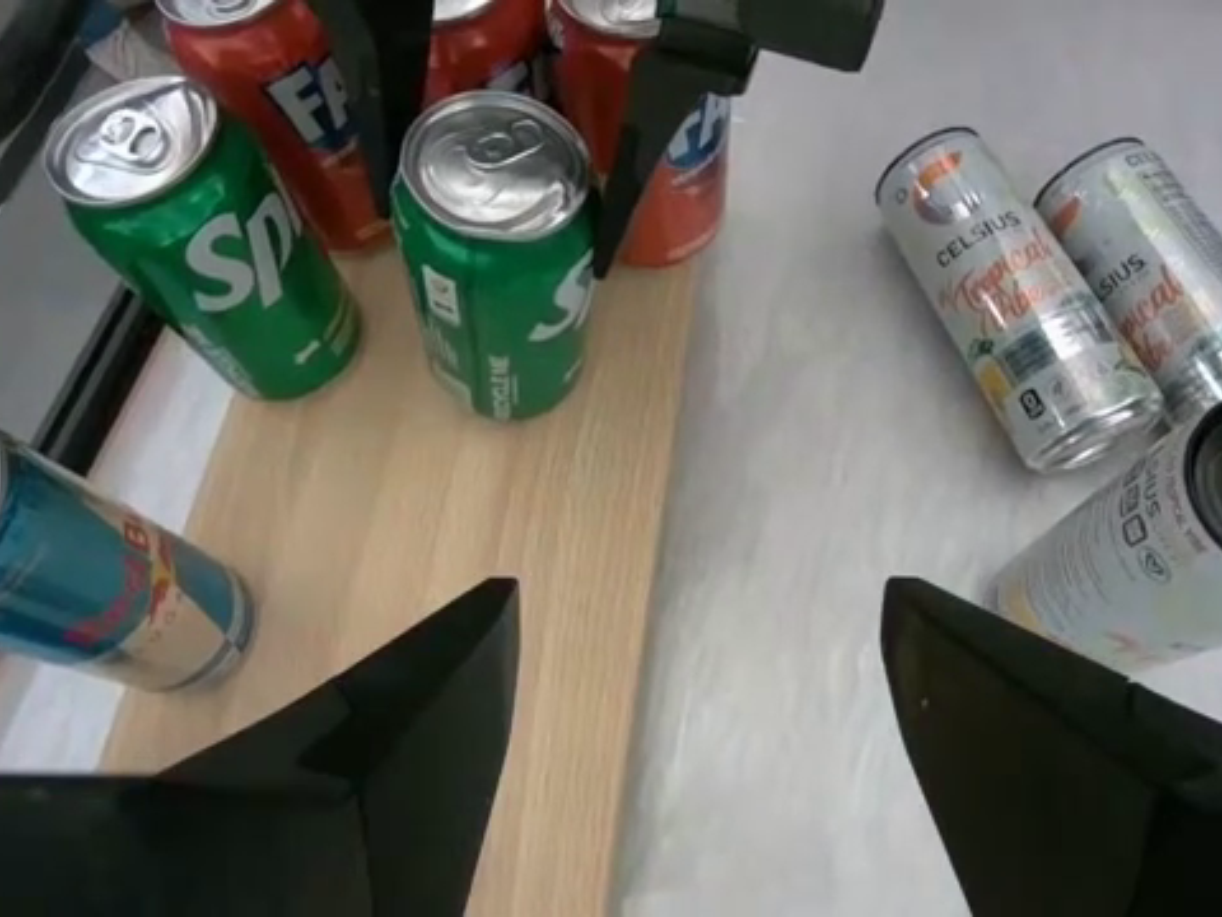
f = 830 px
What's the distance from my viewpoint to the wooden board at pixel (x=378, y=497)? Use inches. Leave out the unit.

13.1

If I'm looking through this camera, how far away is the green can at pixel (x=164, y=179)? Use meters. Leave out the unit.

0.251

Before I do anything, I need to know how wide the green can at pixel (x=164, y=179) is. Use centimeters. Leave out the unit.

6.0

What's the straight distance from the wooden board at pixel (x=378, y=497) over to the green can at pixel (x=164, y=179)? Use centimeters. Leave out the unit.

13.7

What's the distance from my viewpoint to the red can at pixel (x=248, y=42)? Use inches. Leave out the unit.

11.1

